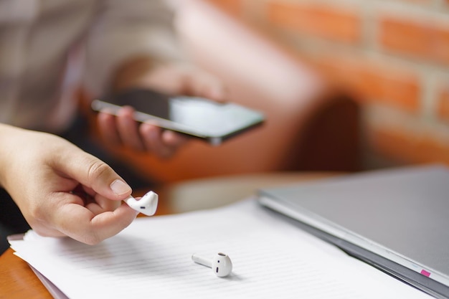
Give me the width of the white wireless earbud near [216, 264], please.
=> 1.5 cm
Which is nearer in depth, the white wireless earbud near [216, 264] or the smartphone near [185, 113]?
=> the white wireless earbud
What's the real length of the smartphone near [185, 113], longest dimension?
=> 15.8 cm
